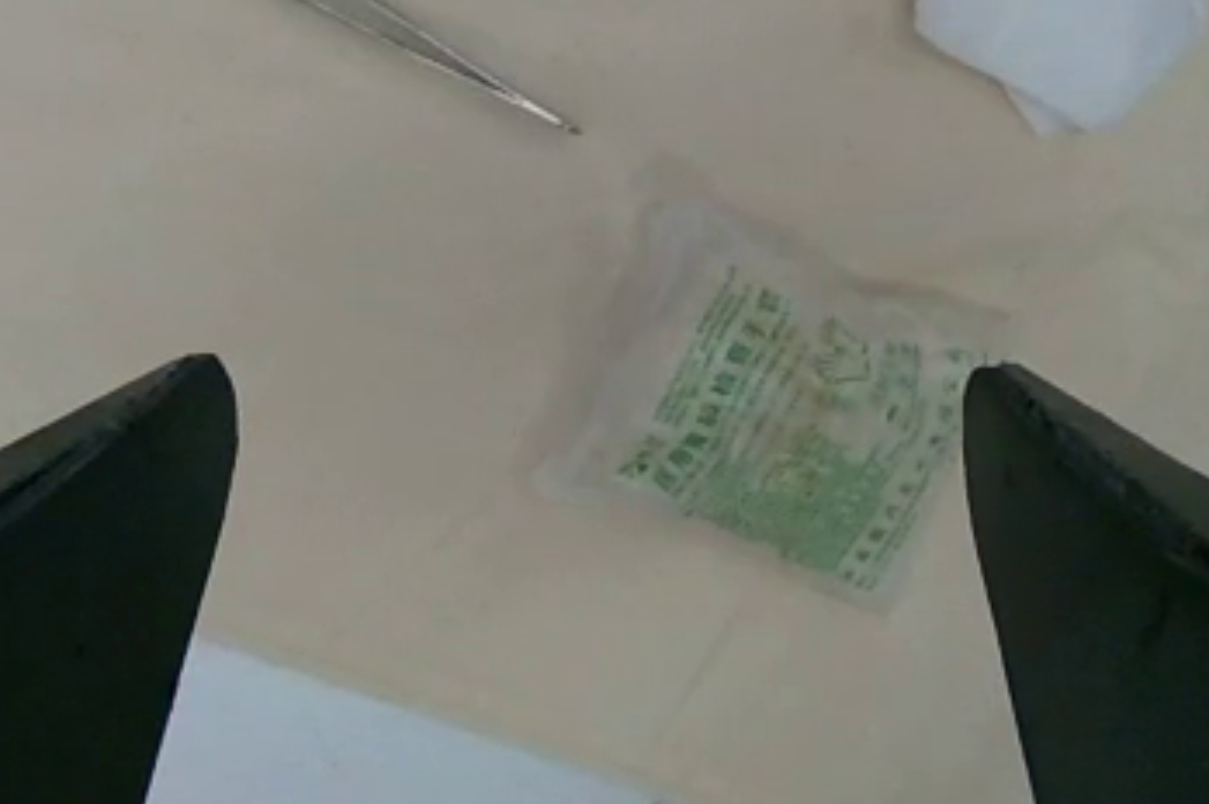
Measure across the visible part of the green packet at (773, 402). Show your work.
True size ≈ 7.6 cm
Opposite edges: (726, 529), (827, 263)
Apparent size = √((827 - 726)² + (529 - 263)²) = 285 px
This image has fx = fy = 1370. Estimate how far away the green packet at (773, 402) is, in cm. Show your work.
Depth = focal length · true size / apparent size = 1370 · 7.6 / 285 = 36.5 cm
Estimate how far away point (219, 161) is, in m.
0.358
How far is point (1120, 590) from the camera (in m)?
0.101
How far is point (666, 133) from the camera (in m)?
0.370
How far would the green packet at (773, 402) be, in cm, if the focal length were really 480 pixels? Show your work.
Depth = focal length · true size / apparent size = 480 · 7.6 / 285 = 12.8 cm
